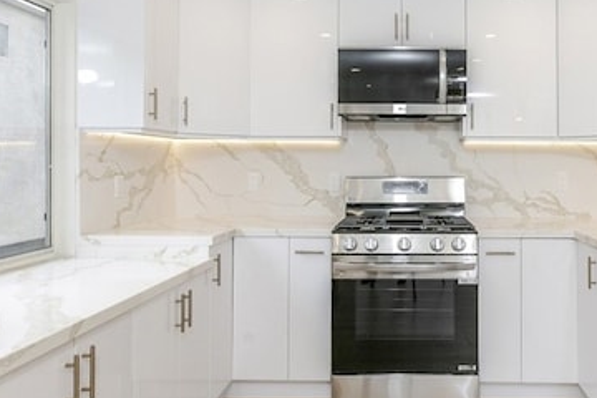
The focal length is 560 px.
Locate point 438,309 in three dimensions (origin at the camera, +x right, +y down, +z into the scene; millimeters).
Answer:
(701, 550, 2704)

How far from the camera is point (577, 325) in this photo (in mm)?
2716

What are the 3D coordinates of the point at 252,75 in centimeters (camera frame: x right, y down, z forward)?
(-25, -70, 320)

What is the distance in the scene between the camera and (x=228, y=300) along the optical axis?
2895 mm

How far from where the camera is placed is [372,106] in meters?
2.95

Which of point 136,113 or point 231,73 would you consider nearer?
point 136,113

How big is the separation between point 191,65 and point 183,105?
221mm

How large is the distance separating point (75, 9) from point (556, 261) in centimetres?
262

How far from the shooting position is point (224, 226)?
3126 mm

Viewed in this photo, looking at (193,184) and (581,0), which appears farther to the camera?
(193,184)

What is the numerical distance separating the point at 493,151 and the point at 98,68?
2.21 metres

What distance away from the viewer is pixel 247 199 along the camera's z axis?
11.6 ft

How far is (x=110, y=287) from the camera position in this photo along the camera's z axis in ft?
6.36

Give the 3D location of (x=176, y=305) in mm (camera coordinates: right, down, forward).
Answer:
(-457, 409, 2199)

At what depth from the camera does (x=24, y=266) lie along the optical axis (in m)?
2.34

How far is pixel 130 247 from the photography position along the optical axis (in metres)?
2.63

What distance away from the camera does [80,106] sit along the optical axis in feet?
8.67

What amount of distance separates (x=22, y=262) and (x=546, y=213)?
2.77 metres

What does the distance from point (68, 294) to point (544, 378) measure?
7.48ft

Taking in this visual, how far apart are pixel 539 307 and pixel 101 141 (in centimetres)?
234

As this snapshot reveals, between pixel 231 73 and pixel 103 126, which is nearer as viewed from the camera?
pixel 103 126
